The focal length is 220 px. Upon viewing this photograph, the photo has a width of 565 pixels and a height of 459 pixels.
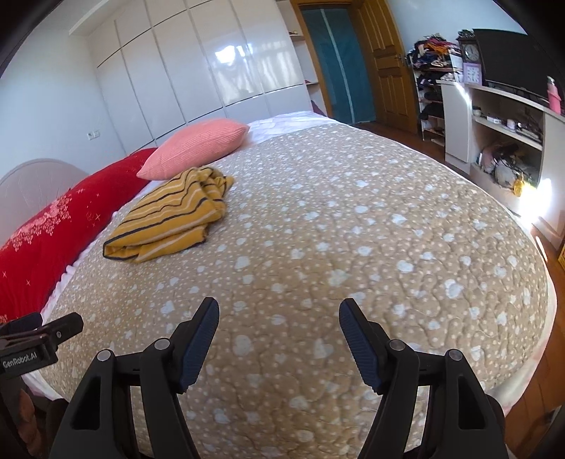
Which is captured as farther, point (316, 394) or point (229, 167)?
point (229, 167)

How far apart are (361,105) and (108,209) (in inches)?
132.10

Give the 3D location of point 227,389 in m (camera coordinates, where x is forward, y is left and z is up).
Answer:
(0.131, 0.038, -0.109)

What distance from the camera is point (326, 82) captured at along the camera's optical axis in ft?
7.774

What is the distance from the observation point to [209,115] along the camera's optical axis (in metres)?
1.864

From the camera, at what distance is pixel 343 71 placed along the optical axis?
2292 millimetres

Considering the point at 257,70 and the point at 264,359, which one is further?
the point at 257,70

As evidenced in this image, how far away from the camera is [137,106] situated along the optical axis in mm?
1627

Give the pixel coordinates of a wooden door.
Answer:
[388,64]

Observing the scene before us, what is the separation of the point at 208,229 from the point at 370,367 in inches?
11.26

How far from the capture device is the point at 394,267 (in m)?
0.164

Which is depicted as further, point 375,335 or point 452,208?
point 452,208

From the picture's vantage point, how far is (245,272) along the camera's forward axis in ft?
0.706

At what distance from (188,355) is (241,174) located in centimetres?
45.6

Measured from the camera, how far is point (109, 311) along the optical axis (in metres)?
0.227

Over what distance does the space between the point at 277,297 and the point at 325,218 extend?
0.362 feet

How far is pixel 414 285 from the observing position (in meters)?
0.146

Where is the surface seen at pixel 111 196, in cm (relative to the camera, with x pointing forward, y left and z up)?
(65.6, 65.8, 18.5)
